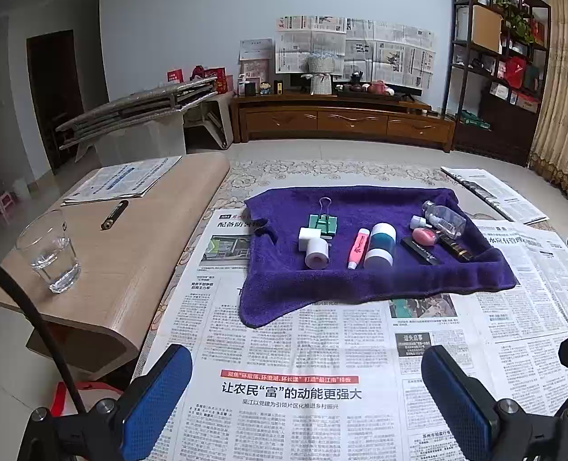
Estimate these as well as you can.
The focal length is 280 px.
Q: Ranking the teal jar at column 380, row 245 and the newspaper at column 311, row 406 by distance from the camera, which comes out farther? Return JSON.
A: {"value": "teal jar"}
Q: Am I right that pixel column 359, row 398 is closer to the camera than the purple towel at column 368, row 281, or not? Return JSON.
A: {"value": true}
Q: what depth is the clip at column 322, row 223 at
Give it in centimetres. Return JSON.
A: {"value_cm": 41.0}
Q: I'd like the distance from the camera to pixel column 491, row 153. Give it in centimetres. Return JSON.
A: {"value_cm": 205.6}
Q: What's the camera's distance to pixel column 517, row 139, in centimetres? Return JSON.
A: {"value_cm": 190.9}
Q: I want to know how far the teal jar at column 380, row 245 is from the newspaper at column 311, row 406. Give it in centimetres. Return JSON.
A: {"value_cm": 21.2}
